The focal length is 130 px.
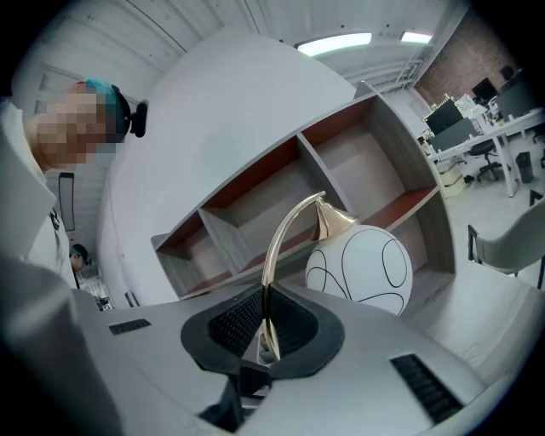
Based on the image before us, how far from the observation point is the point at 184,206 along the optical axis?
51.2cm

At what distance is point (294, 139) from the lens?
273 millimetres

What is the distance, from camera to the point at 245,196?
0.44 meters

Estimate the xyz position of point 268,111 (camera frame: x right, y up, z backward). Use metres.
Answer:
(-0.012, 0.391, -0.398)

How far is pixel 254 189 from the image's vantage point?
1.414 feet

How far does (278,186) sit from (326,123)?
0.23 m

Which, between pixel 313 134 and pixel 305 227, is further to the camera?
pixel 305 227

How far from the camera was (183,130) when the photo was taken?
1.660 feet

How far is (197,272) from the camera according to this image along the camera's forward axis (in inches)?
20.14

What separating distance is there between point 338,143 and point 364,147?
0.09 meters

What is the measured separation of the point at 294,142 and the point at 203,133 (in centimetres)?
44.9

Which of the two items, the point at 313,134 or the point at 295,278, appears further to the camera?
the point at 295,278

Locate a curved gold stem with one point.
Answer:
(285, 230)

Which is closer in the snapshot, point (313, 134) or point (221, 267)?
point (313, 134)

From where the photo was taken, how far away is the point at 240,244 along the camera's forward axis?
1.363 ft

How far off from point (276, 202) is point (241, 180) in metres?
0.14

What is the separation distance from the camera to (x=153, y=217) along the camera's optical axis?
23.16 inches

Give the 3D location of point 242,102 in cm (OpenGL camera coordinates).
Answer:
(-12.2, 47.8, -42.2)
